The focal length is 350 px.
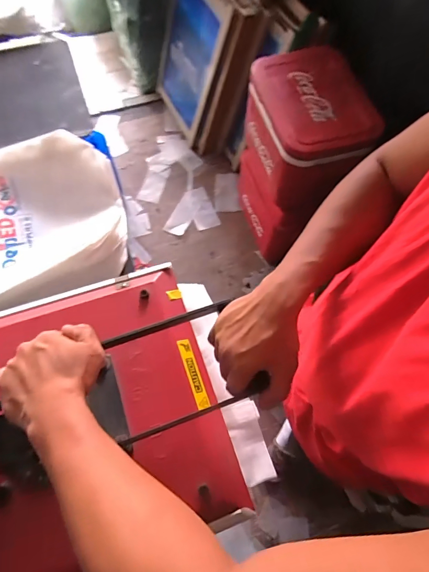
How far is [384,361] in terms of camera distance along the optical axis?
0.911ft

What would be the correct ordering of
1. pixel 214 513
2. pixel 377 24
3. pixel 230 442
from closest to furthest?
pixel 214 513 → pixel 230 442 → pixel 377 24

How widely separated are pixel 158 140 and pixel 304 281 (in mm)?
1882

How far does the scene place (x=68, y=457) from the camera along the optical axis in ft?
0.974

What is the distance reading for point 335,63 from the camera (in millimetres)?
1244

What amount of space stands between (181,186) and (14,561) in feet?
5.713

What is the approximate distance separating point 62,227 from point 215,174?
1363 mm

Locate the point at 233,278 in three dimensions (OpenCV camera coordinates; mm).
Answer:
(88, -36, 1654)

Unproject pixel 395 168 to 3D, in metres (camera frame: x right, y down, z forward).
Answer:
(0.215, -0.140, 0.414)

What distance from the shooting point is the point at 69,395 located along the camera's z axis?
1.136 feet

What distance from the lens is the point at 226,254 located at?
1.711 metres

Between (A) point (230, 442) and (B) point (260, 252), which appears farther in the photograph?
(B) point (260, 252)

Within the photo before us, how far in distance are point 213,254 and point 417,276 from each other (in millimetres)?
1450

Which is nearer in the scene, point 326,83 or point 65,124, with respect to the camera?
point 65,124

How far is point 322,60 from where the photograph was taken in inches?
48.74

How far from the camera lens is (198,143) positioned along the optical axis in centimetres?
191.3

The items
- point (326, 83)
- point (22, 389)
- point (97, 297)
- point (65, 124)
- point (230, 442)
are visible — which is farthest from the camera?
point (326, 83)

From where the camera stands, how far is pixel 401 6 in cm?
140.7

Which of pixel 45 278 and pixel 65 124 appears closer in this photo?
pixel 45 278

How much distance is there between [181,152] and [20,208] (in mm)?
1402

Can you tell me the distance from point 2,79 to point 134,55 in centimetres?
130.6

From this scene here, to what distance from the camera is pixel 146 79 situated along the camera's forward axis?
2188mm

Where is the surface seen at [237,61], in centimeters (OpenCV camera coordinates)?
(10.6, -101.7, 157.8)
